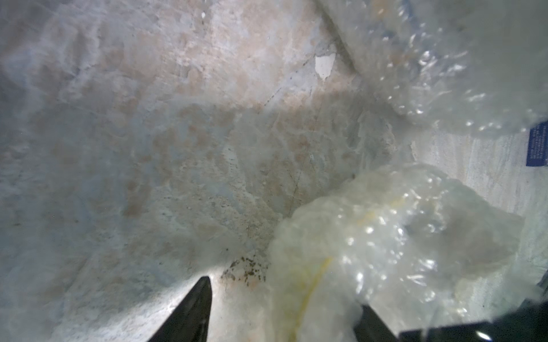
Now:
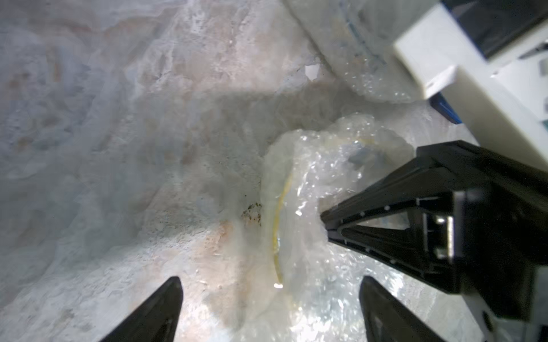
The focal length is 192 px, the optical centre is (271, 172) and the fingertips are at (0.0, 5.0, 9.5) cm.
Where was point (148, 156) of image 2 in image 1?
[64, 210]
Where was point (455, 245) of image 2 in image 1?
out of view
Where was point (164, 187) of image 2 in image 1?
[96, 255]
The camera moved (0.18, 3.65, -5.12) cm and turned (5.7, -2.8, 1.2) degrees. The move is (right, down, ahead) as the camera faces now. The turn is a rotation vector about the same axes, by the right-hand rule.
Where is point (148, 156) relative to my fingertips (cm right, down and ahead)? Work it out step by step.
Match in image 1: (64, 210)
Lens distortion: small
Corrected for the turn = (64, 210) rotated by (-5.7, 2.8, -1.2) degrees = (79, 232)
Parallax in y = 232 - 156 = 76 px
Pixels from centre = 232 - 172 = 60 px
Depth = (focal length * move down - pixels from centre * move ahead) / parallax = (192 * 3.65 - 60 * (-5.12)) / 76 = (700.8 - (-307.2)) / 76 = 1008 / 76 = 13.3 cm
Right of the camera = (x - centre x) * depth / focal length = (148 - 271) * 13.3 / 192 = -8.5 cm
Down from the camera = (y - centre y) * depth / focal length = (156 - 172) * 13.3 / 192 = -1.1 cm
From the fingertips = (right, down, depth) - fingertips = (-8.5, -1.1, 13.3) - (0.0, 5.0, 9.5) = (-8.5, -6.1, 3.8) cm
Between the fingers? no
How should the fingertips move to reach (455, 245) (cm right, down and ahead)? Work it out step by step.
Match in image 1: out of view, so can't triangulate
Depth: about 10.0 cm
Right of the camera: about 9.6 cm
Down from the camera: about 3.6 cm
From the fingertips = (right, down, depth) - fingertips = (9.6, 3.6, 10.0) - (0.0, 5.0, 9.5) = (9.6, -1.4, 0.5) cm
Between the fingers? no
